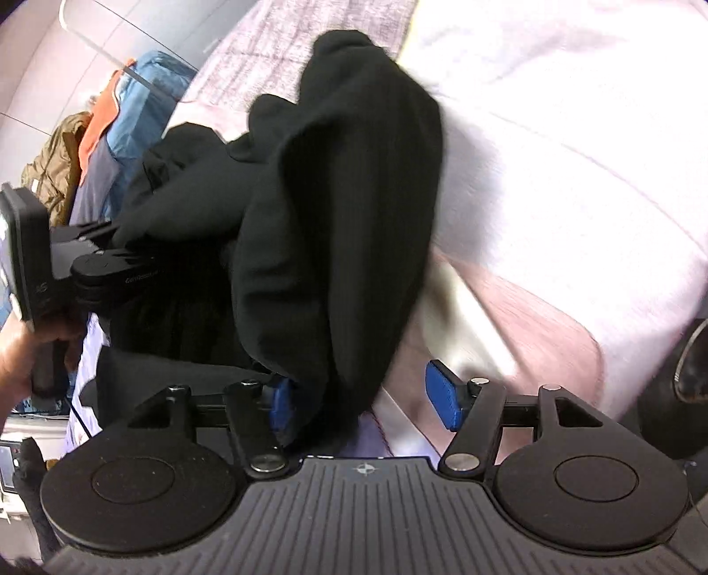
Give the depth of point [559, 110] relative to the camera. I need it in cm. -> I'd estimate 17.1 cm.
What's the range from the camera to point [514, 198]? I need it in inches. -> 7.3 in.
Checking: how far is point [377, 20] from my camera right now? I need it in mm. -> About 244 mm from the camera.
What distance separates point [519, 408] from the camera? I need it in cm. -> Around 8.4 cm.
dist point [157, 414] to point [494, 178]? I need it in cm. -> Around 21.5 cm, point to point.
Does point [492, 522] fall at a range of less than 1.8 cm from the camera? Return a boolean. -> False
